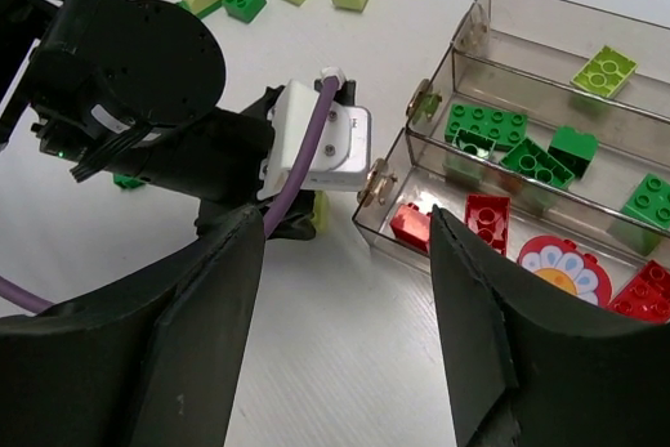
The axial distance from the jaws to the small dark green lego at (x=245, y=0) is 37.3 cm.
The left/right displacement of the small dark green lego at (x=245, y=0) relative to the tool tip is 12.2 cm to the left.
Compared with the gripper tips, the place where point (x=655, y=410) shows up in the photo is lower.
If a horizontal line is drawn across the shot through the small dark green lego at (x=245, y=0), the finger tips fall below it.
